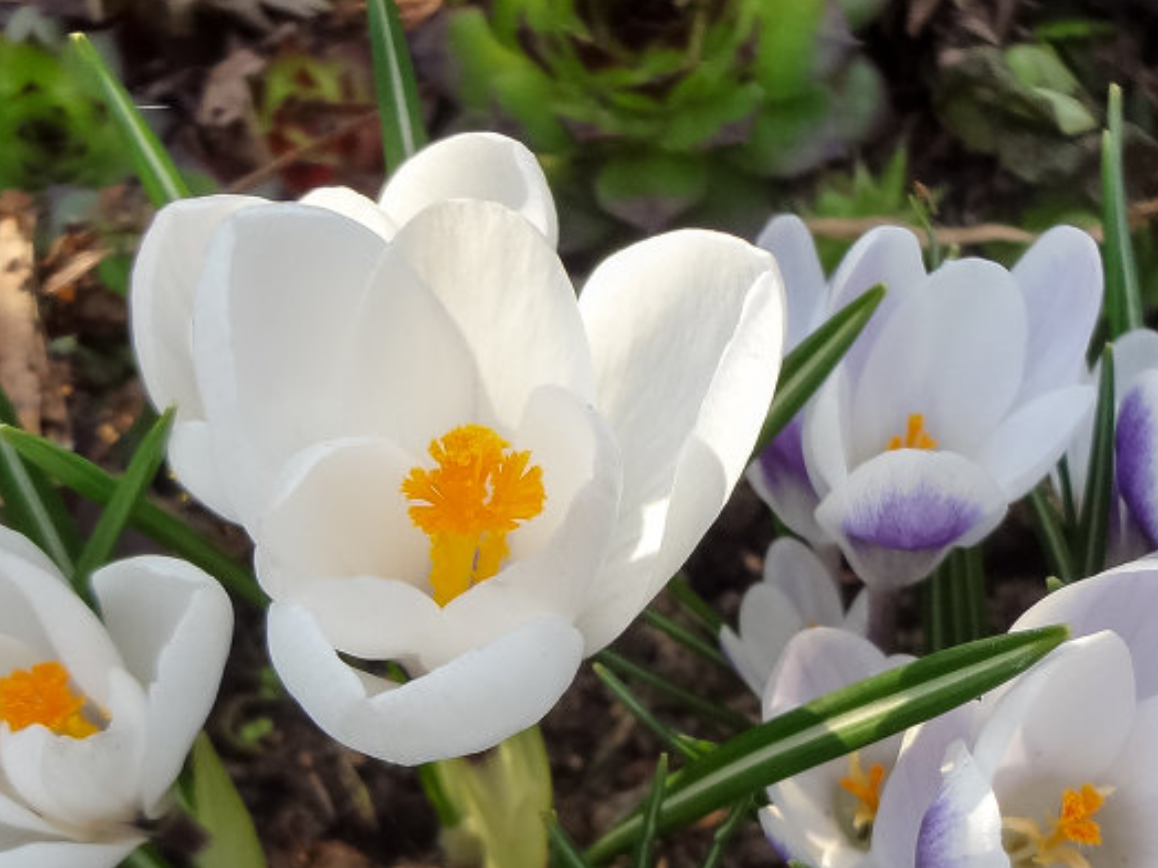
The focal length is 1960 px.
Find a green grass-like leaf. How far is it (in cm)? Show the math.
Pixel: (832, 727)
Edge pixels: (586, 855), (1064, 632)
Size in pixels = sqrt((1064 - 586)^2 + (855 - 632)^2) = 527 px
True size: about 4.5 cm
Depth = focal length * true size / size in pixels = 1960 * 4.5 / 527 = 16.7 cm
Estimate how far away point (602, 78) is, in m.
0.273
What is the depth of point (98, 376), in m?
0.277
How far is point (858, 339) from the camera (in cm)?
19.3
